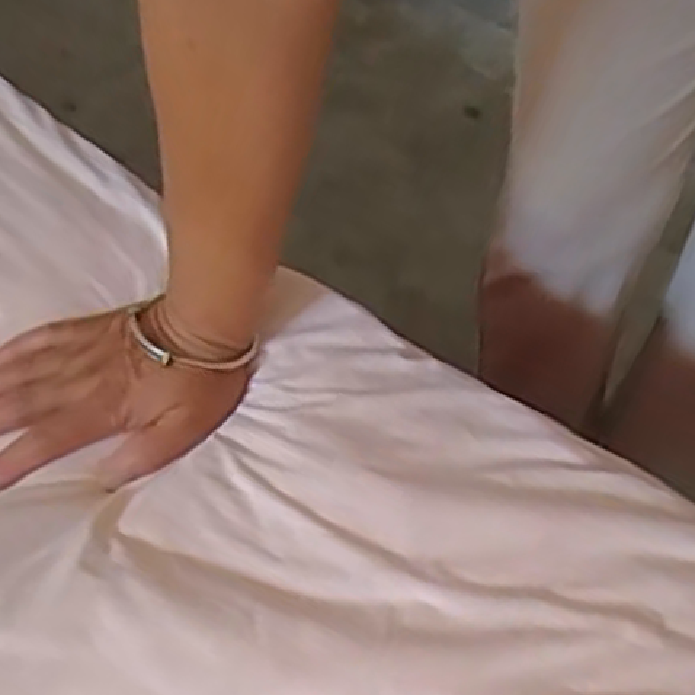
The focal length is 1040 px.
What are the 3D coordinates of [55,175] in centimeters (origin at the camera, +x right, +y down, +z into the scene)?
(-17.5, -10.3, 61.8)

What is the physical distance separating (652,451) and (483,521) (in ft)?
1.03

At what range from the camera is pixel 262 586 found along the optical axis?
474 millimetres

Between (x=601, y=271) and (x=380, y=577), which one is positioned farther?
(x=601, y=271)

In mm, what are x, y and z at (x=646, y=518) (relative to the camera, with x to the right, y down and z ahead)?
(143, 83, 511)

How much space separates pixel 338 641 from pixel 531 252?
0.34 metres

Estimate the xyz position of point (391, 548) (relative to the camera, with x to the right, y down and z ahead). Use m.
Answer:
(0.021, 0.095, 0.492)

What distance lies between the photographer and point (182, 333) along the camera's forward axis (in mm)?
548

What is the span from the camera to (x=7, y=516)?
50.2 cm

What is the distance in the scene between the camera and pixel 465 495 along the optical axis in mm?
515

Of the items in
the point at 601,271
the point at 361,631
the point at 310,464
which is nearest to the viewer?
the point at 361,631

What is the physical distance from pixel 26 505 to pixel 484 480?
0.23 metres

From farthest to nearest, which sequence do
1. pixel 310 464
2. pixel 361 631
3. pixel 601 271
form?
pixel 601 271
pixel 310 464
pixel 361 631

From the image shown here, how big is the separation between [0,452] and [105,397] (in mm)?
64

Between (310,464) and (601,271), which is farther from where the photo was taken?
(601,271)

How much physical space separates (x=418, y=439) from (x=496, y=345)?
320 millimetres

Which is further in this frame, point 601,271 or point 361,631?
point 601,271

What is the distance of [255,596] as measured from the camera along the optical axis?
1.544 feet

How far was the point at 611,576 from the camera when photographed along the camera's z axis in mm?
490

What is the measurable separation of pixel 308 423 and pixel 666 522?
0.18m

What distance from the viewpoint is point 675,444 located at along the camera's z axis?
781mm

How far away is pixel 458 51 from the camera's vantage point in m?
1.46

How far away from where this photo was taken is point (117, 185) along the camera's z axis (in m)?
0.62
